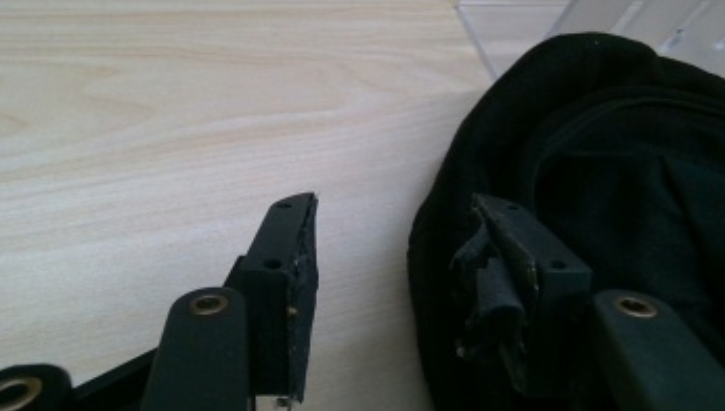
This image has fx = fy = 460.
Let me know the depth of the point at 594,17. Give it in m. 0.180
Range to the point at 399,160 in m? 0.186
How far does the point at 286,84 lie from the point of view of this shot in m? 0.191
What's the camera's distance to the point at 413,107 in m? 0.201
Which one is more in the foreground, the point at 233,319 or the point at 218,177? point at 233,319
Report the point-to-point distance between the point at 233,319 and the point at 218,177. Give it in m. 0.106
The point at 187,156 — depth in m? 0.164
